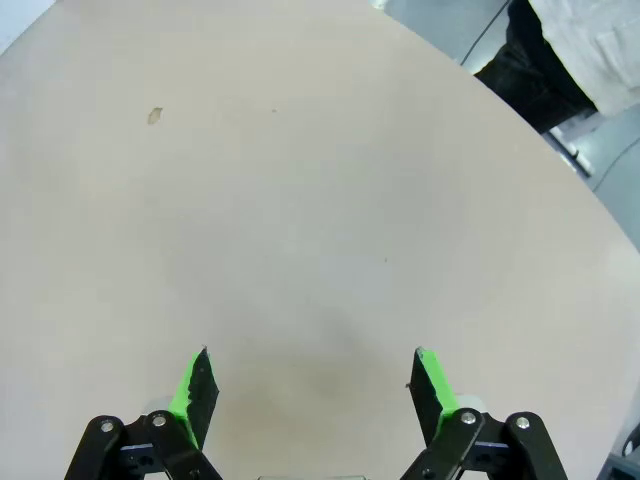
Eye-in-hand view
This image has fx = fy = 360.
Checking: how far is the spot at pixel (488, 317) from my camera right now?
27.7 centimetres.
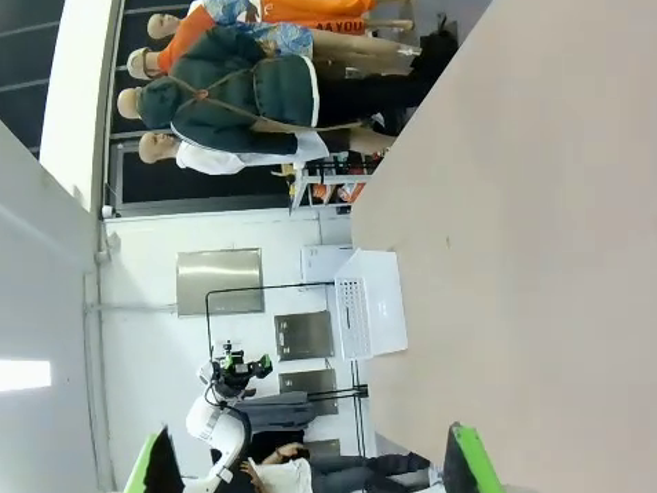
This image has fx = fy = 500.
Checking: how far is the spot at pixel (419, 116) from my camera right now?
80.9 centimetres.
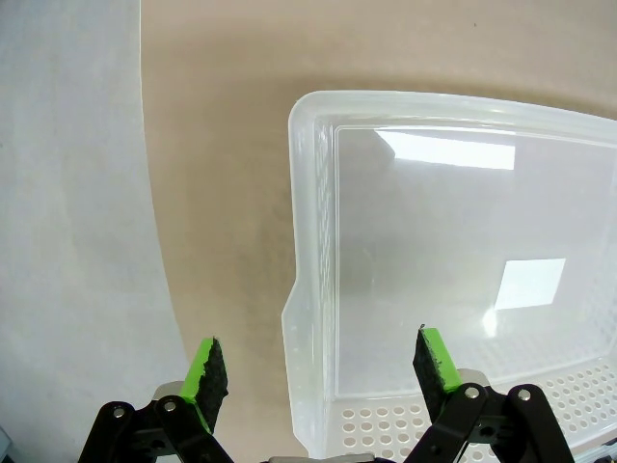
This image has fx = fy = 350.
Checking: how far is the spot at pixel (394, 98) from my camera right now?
8.7 centimetres.
